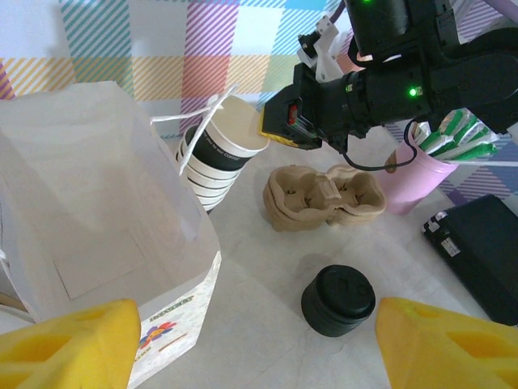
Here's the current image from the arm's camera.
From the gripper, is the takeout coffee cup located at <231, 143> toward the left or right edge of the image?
left

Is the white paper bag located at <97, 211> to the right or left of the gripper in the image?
left

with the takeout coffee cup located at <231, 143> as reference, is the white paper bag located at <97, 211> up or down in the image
down

